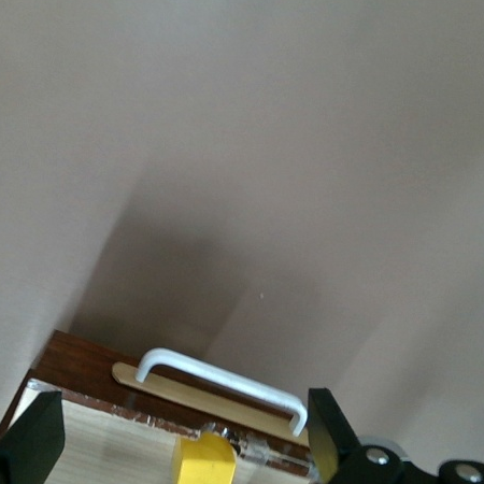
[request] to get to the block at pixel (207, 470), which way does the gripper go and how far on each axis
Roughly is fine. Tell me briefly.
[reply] Approximately 6mm right, 161mm down and 184mm forward.
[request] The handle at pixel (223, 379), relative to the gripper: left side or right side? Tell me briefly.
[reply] My answer: right.
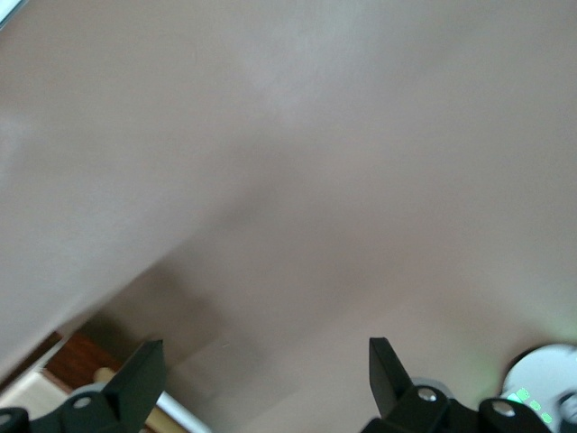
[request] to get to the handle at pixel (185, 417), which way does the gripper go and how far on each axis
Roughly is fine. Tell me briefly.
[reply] Approximately 135mm left, 257mm down and 297mm forward.
